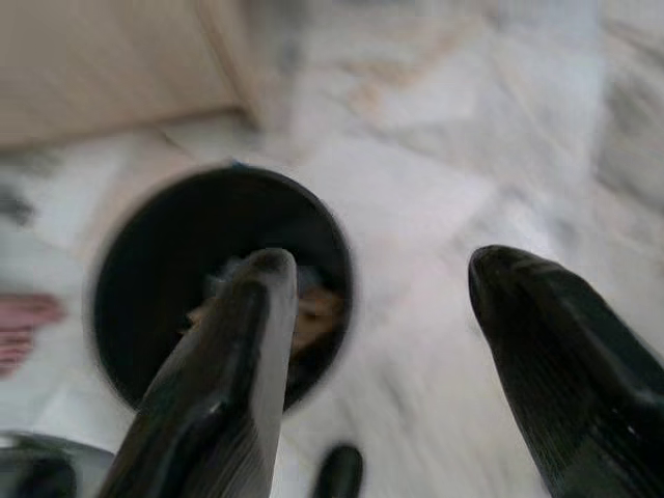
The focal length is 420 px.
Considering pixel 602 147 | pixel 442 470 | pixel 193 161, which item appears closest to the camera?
pixel 442 470

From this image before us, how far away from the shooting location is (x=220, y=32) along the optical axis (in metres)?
0.574

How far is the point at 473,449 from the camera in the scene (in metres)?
0.623

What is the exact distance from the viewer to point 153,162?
0.848m

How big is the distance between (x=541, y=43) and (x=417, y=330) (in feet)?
1.943

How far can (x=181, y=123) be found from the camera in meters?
0.864

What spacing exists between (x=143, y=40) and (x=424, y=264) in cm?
52.7

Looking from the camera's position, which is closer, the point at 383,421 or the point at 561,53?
the point at 383,421

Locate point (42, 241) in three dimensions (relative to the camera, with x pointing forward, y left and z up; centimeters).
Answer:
(82.9, 56.0, 0.7)

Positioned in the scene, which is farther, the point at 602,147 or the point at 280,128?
the point at 280,128

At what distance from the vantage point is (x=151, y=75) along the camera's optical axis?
0.652 meters

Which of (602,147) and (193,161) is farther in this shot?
(193,161)

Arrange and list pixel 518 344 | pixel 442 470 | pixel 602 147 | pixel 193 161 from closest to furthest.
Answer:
pixel 518 344, pixel 442 470, pixel 602 147, pixel 193 161

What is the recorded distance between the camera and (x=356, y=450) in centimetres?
64.8

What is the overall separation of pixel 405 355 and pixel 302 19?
26.36 inches

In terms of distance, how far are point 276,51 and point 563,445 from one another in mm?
909

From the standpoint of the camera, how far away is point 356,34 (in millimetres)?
825

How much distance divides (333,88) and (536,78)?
1.245 feet

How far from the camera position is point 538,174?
715 millimetres

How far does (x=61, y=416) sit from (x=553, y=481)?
0.842 meters

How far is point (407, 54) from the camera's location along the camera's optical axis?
809 mm

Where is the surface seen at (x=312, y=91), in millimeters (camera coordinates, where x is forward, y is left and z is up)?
(851, 33, 306)

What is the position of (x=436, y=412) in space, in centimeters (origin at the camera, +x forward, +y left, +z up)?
(65.3, -16.5, -25.9)
